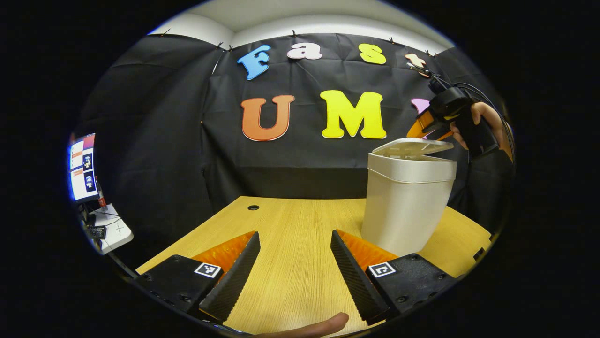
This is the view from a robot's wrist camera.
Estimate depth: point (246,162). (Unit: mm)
734
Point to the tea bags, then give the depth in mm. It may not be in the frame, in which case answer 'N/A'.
N/A
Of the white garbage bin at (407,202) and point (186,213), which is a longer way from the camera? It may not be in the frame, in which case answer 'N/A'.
point (186,213)
